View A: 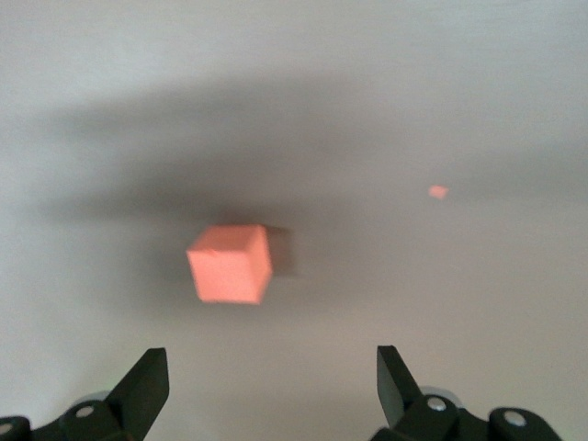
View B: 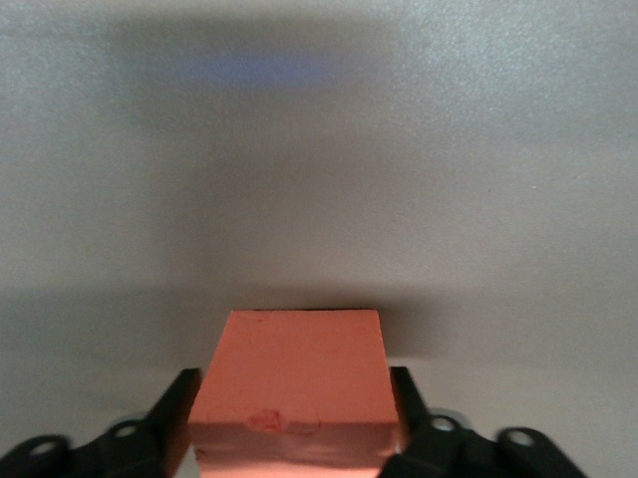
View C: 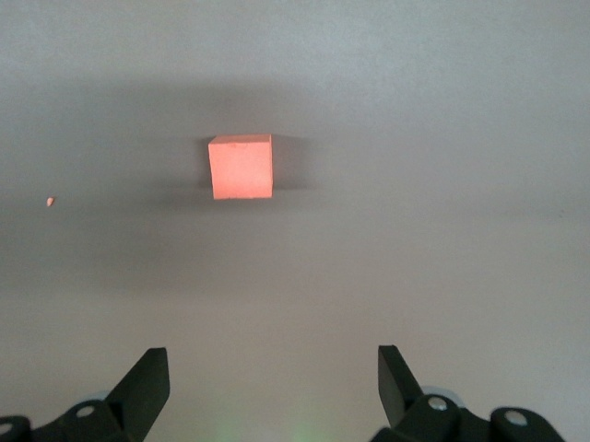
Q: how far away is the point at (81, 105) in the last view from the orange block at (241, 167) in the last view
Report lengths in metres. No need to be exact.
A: 0.20
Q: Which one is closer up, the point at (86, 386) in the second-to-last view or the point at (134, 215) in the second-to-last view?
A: point at (134, 215) in the second-to-last view
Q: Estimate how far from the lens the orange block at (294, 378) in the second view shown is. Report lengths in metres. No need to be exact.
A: 0.13
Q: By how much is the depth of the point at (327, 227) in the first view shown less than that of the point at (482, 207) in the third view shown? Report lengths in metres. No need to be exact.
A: 0.08
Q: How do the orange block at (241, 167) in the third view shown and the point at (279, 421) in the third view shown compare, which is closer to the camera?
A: orange block at (241, 167) in the third view shown
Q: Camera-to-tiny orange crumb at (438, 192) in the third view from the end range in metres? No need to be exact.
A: 0.33
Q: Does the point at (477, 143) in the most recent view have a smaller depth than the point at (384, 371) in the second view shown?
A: no
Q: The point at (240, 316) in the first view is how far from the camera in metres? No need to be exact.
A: 0.45
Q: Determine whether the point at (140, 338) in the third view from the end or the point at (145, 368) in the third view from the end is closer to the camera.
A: point at (145, 368) in the third view from the end
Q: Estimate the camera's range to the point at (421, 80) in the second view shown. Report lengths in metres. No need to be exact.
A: 0.13
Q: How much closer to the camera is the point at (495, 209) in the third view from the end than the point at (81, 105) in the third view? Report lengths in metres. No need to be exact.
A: 0.07
